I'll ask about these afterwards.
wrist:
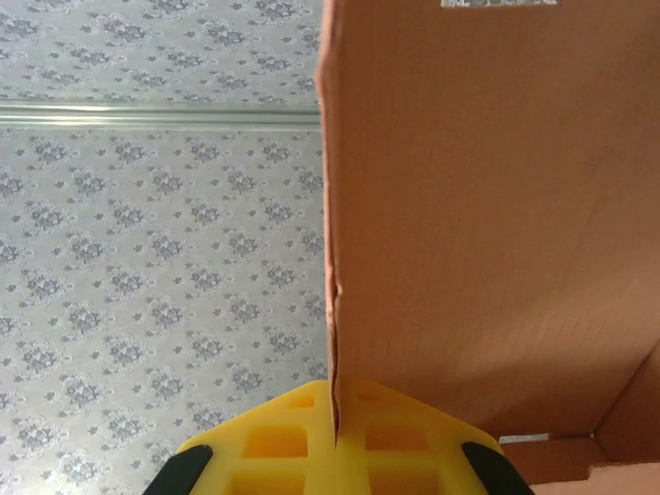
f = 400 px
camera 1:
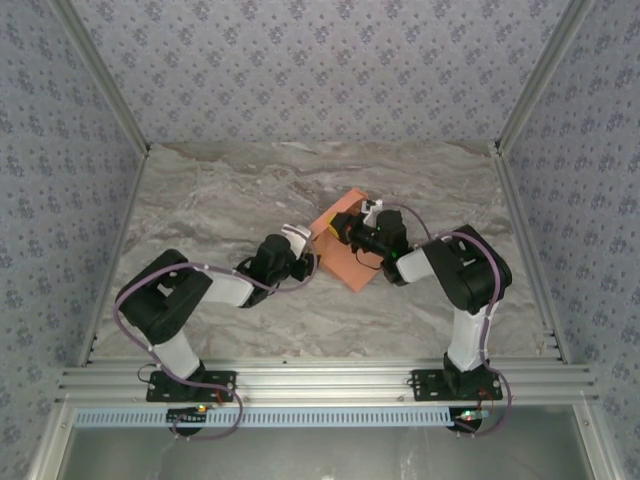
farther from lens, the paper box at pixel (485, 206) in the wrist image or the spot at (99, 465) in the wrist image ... spot at (99, 465) in the wrist image
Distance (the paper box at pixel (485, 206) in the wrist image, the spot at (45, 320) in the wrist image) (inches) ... 29.7
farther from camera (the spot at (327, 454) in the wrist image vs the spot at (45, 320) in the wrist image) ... spot at (45, 320) in the wrist image
